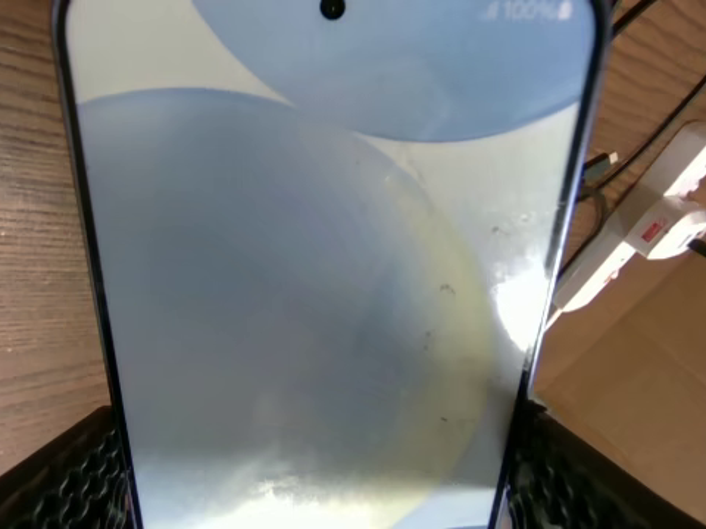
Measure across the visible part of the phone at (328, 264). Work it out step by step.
Physical span ≈ 6.8 cm
Edges: (90, 264), (556, 264)
Apparent span = 556 - 90 = 466 px
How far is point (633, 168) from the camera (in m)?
0.39
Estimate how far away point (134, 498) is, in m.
0.10
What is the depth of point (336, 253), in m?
0.07
